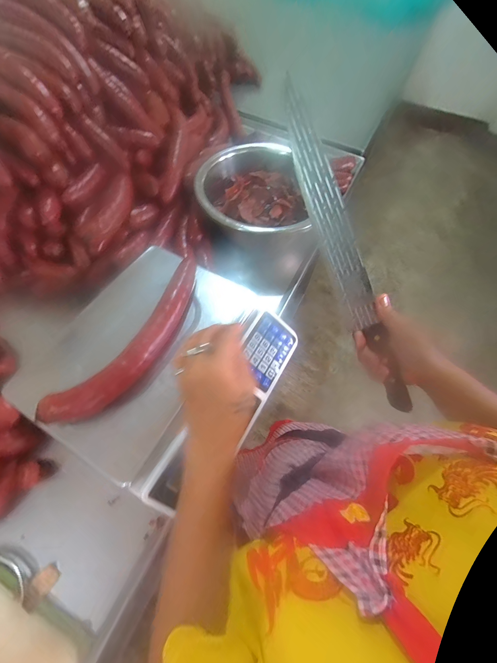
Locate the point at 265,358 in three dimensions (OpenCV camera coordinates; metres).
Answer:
(0.027, 0.044, 0.440)

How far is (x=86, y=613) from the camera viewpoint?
33.5 cm

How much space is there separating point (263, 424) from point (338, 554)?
110.6 cm

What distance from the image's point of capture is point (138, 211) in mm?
528

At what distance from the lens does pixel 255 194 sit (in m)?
0.555

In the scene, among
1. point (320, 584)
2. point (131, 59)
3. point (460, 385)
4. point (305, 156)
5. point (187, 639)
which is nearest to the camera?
point (320, 584)

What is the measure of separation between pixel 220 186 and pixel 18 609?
2.553 ft

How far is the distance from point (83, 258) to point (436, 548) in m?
0.615

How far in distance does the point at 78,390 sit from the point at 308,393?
1.167 meters

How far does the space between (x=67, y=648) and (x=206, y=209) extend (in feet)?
2.188

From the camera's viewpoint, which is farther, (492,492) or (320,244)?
(320,244)

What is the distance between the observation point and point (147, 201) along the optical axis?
1.781 ft

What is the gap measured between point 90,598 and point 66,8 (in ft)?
3.142

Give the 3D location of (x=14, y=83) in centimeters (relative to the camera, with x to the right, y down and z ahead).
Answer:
(-38.8, -40.9, 44.0)

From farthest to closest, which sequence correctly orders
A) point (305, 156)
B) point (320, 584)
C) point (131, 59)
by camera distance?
1. point (131, 59)
2. point (305, 156)
3. point (320, 584)

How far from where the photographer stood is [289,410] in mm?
1322

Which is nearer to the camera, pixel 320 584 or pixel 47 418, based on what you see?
pixel 320 584

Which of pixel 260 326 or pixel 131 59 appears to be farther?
pixel 131 59

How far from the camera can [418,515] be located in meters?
0.192

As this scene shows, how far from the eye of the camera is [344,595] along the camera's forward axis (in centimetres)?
16.3

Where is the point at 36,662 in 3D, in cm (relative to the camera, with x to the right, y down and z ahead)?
(-24.5, 38.1, 30.7)

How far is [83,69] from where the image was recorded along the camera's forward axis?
0.487m

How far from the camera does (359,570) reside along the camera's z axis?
171 mm
